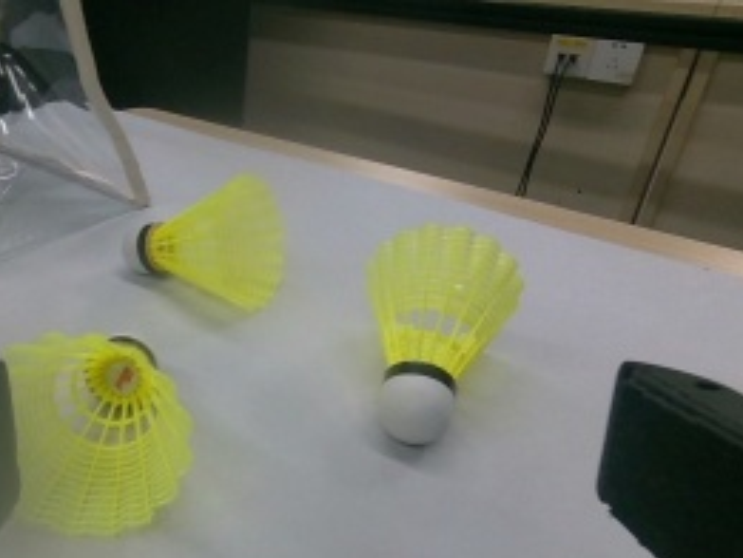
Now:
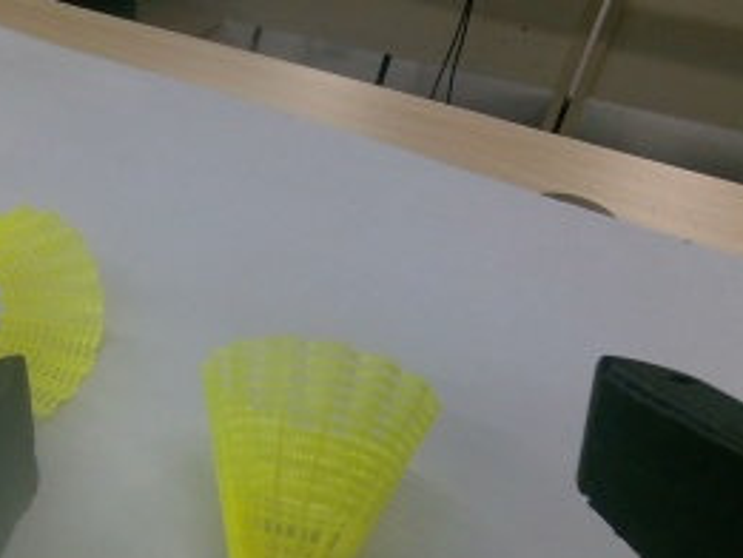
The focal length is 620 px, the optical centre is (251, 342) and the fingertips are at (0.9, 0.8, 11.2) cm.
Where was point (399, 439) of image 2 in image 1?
[499, 291]
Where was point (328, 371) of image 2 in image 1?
[456, 242]
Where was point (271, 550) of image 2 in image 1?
[421, 338]
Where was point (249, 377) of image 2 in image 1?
[405, 249]
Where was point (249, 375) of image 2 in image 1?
[405, 249]
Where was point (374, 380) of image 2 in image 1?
[485, 249]
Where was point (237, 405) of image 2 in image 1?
[397, 266]
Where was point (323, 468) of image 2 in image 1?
[453, 296]
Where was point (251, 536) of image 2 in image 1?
[407, 332]
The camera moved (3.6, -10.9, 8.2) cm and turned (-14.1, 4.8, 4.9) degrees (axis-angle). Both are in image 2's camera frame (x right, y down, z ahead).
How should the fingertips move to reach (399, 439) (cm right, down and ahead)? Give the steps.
Same point in image 1: (499, 291)
Lens distortion: small
Without the rotation = (499, 291) rotated by (14.1, -4.8, -4.9) degrees = (440, 115)
Shift in y = 115 − 439 = -324 px
Pixels from centre = 115 − 342 = -227 px
Depth = (focal length × move down − pixels from centre × move ahead) / shift = (620 × (-10.9) − (-227) × 8.2) / (-324) = (-6758 − (-1861.4)) / (-324) = -4896.6 / (-324) = 15.1 cm
Right of the camera = (x − centre x) × depth / focal length = (399 − 251) × 15.1 / 620 = 3.6 cm
Down from the camera = (y − centre y) × depth / focal length = (439 − 342) × 15.1 / 620 = 2.4 cm
Offset = (right, down, depth) − fingertips = (3.6, 2.4, 15.1) − (0.9, 0.8, 11.2) = (2.7, 1.6, 3.9) cm
Between the fingers? no
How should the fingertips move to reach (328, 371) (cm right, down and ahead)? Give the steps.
Same point in image 1: (456, 242)
Lens distortion: small
Without the rotation = (456, 242) rotated by (14.1, -4.8, -4.9) degrees = (397, 64)
Shift in y = 64 − 371 = -307 px
Pixels from centre = 64 − 342 = -278 px
Depth = (focal length × move down − pixels from centre × move ahead) / shift = (620 × (-10.9) − (-278) × 8.2) / (-307) = (-6758 − (-2279.6)) / (-307) = -4478.4 / (-307) = 14.6 cm
Right of the camera = (x − centre x) × depth / focal length = (328 − 251) × 14.6 / 620 = 1.8 cm
Down from the camera = (y − centre y) × depth / focal length = (371 − 342) × 14.6 / 620 = 0.7 cm
Offset = (right, down, depth) − fingertips = (1.8, 0.7, 14.6) − (0.9, 0.8, 11.2) = (0.9, -0.1, 3.4) cm
Between the fingers? no
